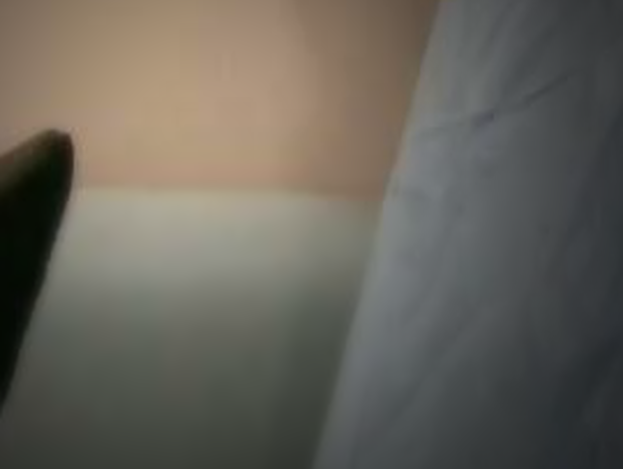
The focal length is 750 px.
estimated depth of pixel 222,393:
561 mm
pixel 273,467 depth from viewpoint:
591 mm
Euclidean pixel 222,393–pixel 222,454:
35 mm
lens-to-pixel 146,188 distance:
622 mm
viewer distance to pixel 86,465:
519 mm
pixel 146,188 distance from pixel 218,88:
87 mm
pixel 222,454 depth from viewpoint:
568 mm
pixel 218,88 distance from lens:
632 mm
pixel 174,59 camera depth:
605 mm
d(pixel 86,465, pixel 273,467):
145 mm
